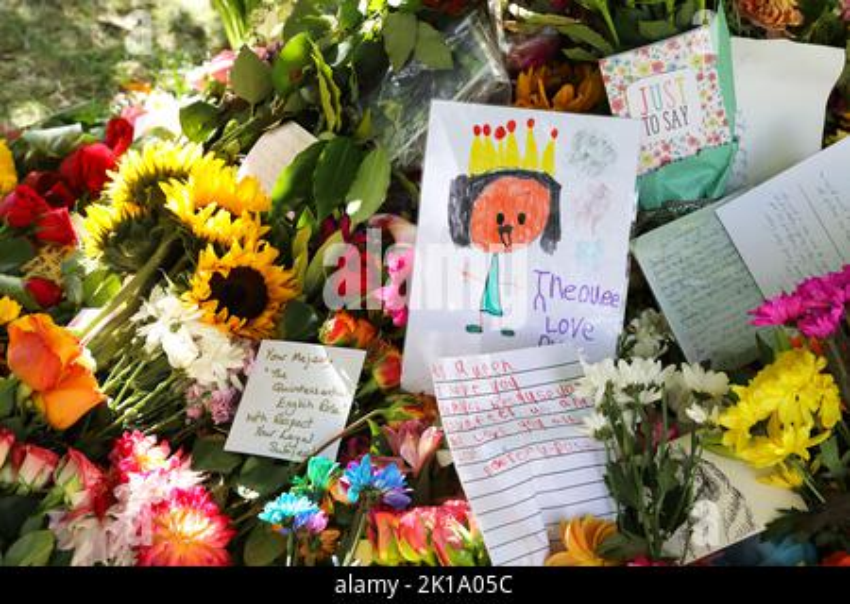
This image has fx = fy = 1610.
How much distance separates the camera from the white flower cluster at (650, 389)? about 1.47 m
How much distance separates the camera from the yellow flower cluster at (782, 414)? about 1.39 m
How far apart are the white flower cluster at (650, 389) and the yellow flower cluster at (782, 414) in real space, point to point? about 0.13 m
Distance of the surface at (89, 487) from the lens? about 1.47 m
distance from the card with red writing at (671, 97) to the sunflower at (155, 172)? about 0.54 m
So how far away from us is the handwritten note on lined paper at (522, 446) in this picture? about 1.50 m
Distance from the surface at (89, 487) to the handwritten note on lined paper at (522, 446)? about 0.40 m
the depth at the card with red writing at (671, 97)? about 1.67 m
